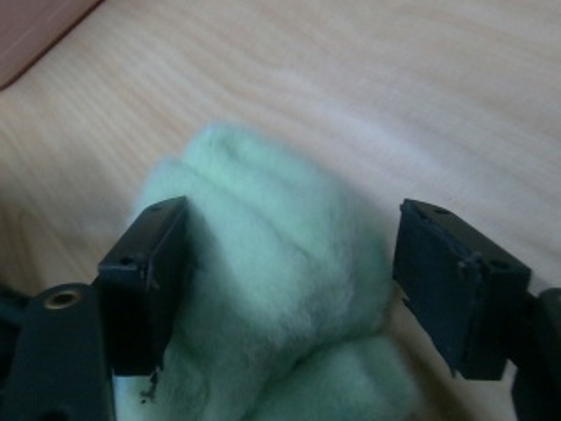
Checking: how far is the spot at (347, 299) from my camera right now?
0.086 metres from the camera.
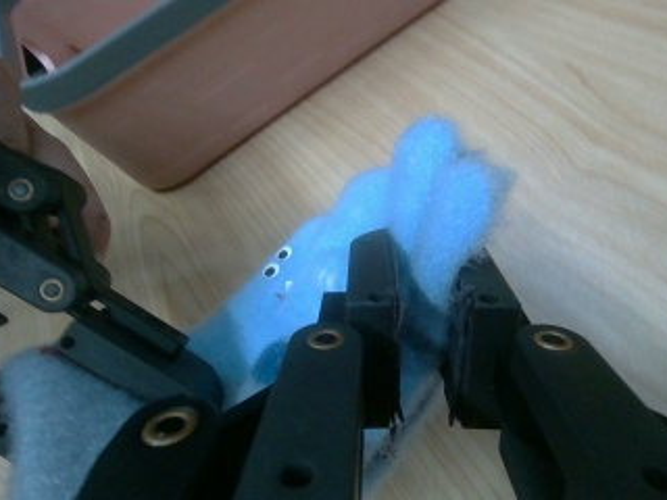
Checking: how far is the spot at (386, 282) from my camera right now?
0.083 metres from the camera.
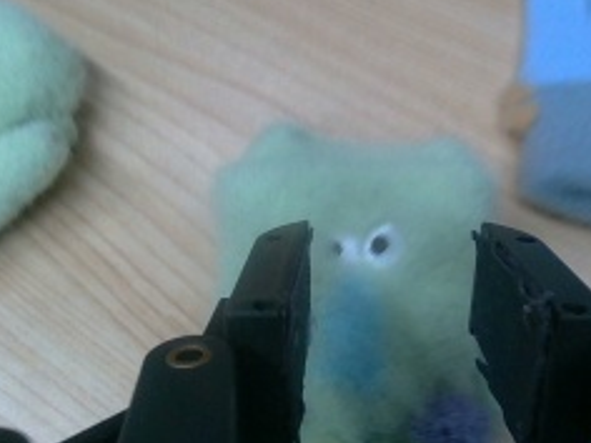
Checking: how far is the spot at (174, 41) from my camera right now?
0.195 metres from the camera.
